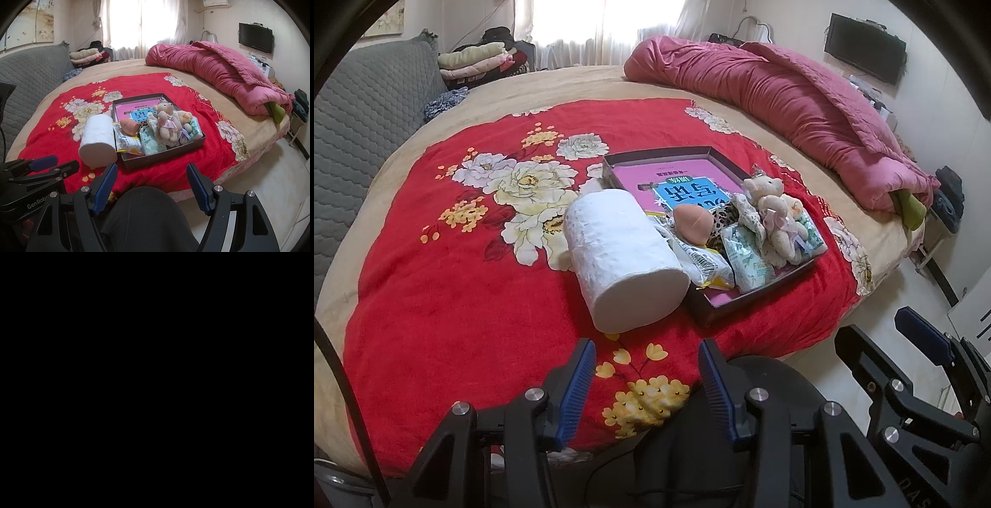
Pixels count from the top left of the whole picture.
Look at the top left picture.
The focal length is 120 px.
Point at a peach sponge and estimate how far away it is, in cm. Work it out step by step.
Position in the image: (129, 125)
Edge pixels: (119, 122), (137, 131)
Span in the image = sqrt((137 - 119)^2 + (131 - 122)^2) = 20 px
Physical span ≈ 5.3 cm
Distance = focal length * physical span / span in the image = 120 * 5.3 / 20 = 31.8 cm
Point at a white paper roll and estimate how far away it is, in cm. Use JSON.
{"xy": [98, 138], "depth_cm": 24.2}
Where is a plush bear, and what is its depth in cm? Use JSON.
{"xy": [167, 121], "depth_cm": 26.7}
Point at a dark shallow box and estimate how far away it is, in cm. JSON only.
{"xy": [161, 158], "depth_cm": 28.0}
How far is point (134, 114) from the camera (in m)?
0.433
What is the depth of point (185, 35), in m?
2.384
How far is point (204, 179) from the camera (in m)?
0.087
